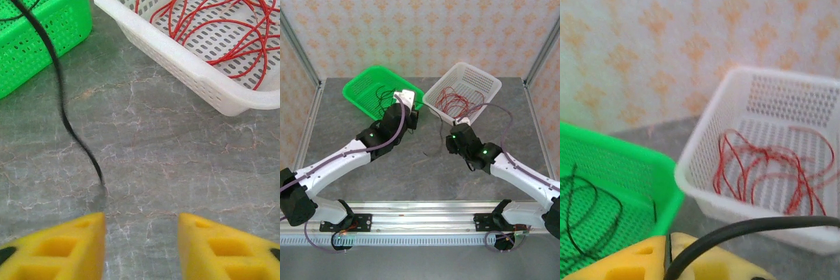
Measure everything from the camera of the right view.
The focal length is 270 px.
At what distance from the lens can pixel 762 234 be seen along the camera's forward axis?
16.22 inches

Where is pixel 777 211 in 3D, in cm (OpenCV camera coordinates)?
(12.1, 11.3, 43.9)

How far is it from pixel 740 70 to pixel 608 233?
400mm

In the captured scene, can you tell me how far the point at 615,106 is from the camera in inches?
21.24

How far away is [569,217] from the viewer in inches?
16.08

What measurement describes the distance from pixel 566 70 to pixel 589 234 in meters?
0.28

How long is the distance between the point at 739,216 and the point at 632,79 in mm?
321

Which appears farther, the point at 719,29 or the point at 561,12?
the point at 719,29

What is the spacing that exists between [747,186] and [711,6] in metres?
0.32

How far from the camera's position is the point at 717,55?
549mm

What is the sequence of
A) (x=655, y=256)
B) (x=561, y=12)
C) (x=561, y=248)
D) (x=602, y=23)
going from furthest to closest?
(x=602, y=23)
(x=561, y=12)
(x=561, y=248)
(x=655, y=256)

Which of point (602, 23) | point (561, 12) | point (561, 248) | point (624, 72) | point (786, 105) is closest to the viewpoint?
point (561, 248)

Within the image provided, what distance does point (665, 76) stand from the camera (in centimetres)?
53.8

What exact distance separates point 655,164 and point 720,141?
148 mm

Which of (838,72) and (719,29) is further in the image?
(838,72)

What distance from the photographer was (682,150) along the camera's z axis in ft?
1.78

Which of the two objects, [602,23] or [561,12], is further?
[602,23]

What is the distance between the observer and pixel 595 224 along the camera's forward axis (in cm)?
40.5

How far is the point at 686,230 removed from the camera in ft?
1.35

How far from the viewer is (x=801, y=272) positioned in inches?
14.84

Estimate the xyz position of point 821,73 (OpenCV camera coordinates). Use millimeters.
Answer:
(287, -158, 683)

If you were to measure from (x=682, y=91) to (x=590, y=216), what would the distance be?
0.31 meters

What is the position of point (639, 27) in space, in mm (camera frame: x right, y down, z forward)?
(-105, -194, 460)
